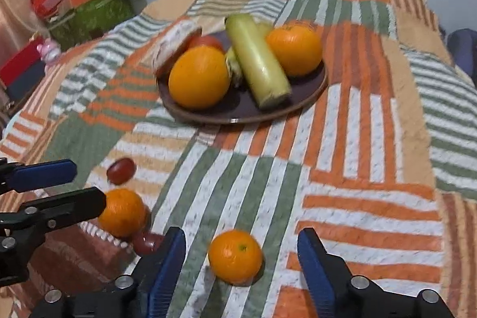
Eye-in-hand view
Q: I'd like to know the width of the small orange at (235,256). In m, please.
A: 0.035 m.
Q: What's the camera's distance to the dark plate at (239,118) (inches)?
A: 8.7 in.
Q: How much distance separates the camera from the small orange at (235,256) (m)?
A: 0.140 m.
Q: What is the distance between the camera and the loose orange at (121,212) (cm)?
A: 16.0 cm.
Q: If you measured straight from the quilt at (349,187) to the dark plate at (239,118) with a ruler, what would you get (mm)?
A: 111 mm.
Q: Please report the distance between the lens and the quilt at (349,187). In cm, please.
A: 18.6 cm.
